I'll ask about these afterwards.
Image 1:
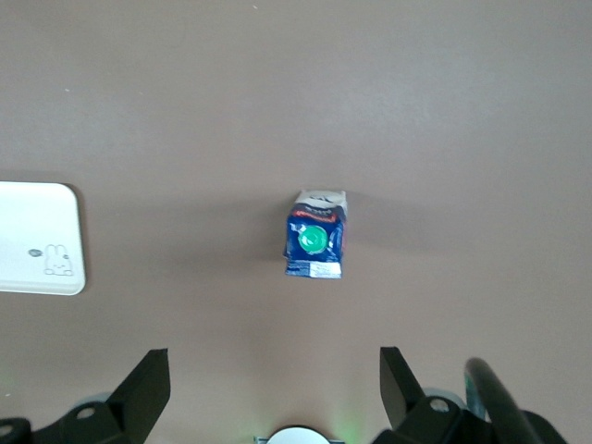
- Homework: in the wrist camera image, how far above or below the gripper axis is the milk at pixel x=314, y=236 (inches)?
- Up by 0.5 inches
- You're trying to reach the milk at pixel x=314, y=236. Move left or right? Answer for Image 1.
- Right
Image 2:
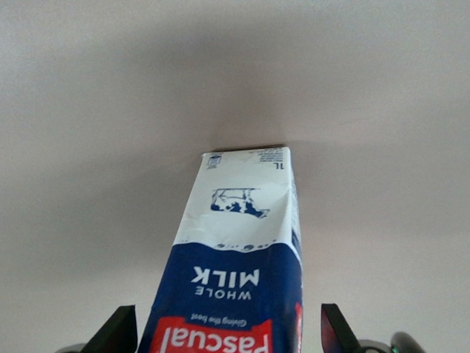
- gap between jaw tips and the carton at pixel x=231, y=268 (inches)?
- 0.9 inches
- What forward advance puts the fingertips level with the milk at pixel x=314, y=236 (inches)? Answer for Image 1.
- 10.4 inches
